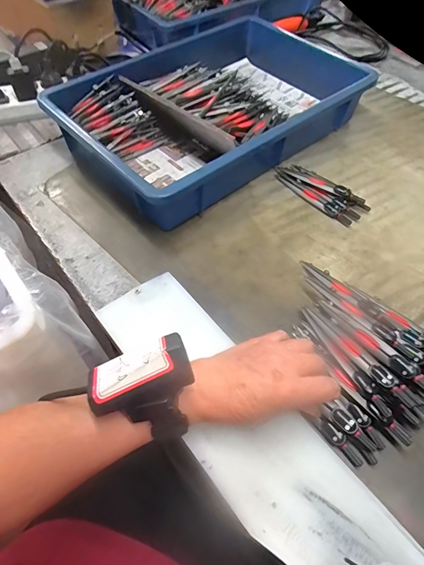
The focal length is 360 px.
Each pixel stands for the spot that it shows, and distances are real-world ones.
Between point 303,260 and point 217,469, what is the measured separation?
253 mm

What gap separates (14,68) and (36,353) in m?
0.48

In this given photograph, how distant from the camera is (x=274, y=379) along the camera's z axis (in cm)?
27.2

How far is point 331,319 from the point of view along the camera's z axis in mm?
361

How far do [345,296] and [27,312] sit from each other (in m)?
0.30

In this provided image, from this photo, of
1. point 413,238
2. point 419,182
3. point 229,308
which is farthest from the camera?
point 419,182

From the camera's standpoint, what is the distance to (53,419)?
24.3cm

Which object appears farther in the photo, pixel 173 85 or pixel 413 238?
pixel 173 85

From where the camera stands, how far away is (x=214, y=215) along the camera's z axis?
1.573 ft

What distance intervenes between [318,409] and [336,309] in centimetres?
10.4

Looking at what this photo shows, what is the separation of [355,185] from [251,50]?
0.37m

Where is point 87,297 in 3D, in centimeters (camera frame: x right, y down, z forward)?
(-13.9, 1.6, 40.0)

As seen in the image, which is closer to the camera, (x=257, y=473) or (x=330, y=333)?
(x=257, y=473)

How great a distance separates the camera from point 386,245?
0.45 m

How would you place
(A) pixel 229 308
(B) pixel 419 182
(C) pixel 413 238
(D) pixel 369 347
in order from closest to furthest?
1. (D) pixel 369 347
2. (A) pixel 229 308
3. (C) pixel 413 238
4. (B) pixel 419 182

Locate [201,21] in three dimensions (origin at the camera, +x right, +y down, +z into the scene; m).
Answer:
(-0.020, -0.490, 0.674)

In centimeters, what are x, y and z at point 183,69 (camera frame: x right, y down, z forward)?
(-4.6, -34.2, 57.6)

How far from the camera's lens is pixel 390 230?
46.8cm

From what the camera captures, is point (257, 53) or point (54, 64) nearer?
point (54, 64)

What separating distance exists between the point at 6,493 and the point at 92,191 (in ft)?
1.25

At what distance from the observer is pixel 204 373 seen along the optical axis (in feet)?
0.95

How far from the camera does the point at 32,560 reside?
0.29 m

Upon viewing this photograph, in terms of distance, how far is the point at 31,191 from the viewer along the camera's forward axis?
0.50 meters
